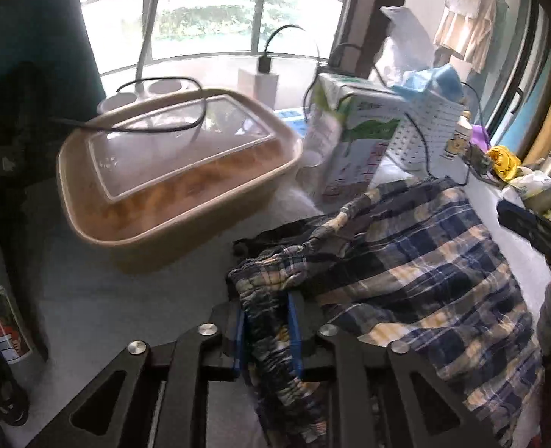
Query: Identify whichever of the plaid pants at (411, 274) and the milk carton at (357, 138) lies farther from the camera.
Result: the milk carton
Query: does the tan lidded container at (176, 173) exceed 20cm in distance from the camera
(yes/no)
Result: no
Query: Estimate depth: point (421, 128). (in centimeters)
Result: 23.3cm
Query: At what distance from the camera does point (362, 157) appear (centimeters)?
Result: 17.0cm
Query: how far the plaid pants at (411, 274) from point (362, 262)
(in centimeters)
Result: 3.5cm
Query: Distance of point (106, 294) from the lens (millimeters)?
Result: 125mm
